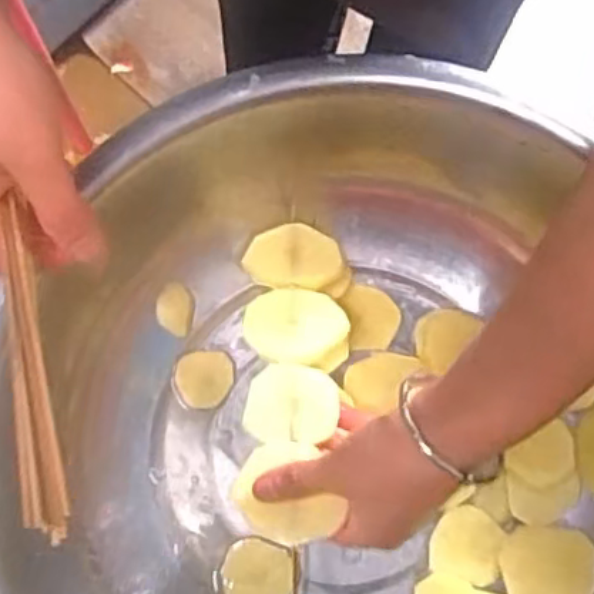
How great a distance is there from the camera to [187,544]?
484mm

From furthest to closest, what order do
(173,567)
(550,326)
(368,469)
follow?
1. (173,567)
2. (368,469)
3. (550,326)

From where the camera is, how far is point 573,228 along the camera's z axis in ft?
1.124

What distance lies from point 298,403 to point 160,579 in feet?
0.453

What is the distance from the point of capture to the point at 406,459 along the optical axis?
0.375m

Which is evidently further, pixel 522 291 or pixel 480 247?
pixel 480 247

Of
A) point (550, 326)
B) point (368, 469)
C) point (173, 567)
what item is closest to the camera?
point (550, 326)

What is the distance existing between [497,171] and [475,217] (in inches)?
1.16

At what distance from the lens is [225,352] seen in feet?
1.650

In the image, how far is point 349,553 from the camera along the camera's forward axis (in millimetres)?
485

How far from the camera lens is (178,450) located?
0.497 meters

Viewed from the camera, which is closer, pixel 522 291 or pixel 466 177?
pixel 522 291

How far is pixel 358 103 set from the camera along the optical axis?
51.1 centimetres

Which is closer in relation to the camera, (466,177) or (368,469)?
(368,469)

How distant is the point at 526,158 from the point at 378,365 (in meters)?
0.150

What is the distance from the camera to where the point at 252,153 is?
19.98 inches

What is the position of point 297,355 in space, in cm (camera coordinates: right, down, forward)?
(0.0, 3.4, 46.4)

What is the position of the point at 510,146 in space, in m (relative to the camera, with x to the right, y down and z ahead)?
(0.126, -0.089, 0.497)

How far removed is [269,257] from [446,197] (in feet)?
0.379

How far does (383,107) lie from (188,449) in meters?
0.243

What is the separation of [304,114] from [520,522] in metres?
0.278

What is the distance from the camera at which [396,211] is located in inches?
20.26

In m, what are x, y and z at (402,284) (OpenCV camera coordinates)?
(0.065, -0.007, 0.515)
